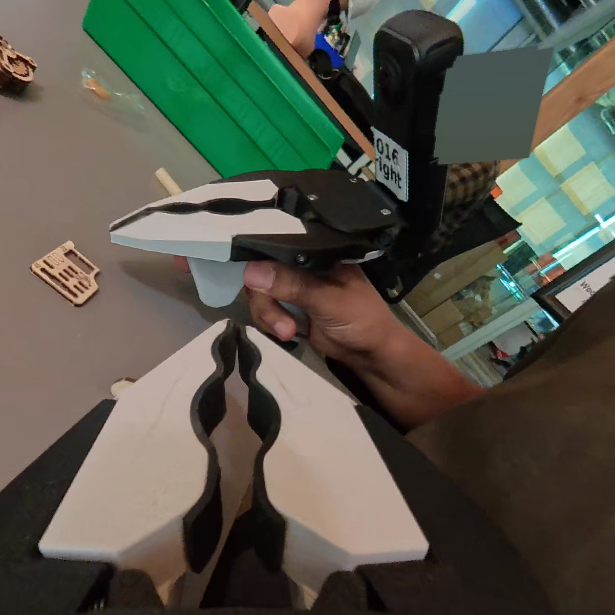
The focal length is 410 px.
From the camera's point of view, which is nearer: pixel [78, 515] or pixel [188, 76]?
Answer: Pixel [78, 515].
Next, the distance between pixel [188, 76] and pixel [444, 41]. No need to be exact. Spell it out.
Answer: Twelve inches.
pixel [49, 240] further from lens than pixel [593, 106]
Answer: Nope.
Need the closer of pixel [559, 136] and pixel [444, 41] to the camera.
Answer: Pixel [444, 41].
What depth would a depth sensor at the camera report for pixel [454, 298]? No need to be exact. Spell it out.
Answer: One hundred seventy-seven inches.
